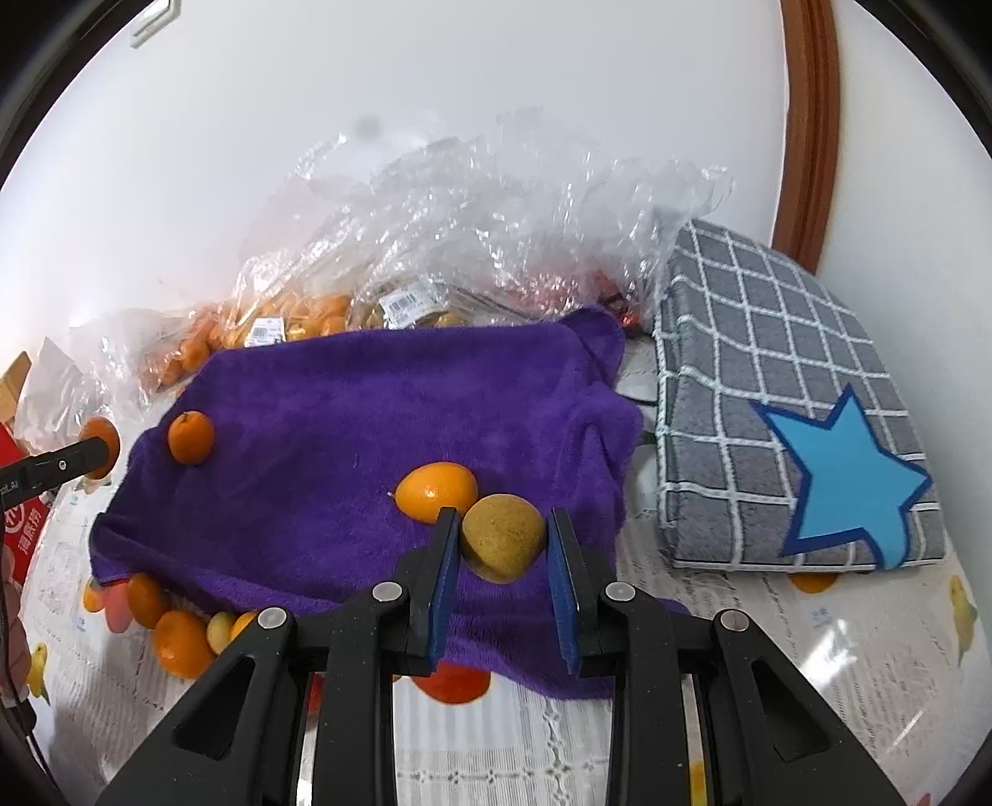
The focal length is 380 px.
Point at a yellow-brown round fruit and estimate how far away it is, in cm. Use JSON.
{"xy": [504, 537], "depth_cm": 10.5}
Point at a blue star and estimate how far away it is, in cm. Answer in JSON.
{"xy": [806, 434], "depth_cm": 19.4}
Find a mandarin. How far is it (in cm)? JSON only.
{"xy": [191, 436], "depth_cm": 21.3}
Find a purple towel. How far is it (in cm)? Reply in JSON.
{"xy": [348, 434], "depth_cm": 24.5}
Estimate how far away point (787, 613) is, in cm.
13.7
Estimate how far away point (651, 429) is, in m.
0.243
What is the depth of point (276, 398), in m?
0.277
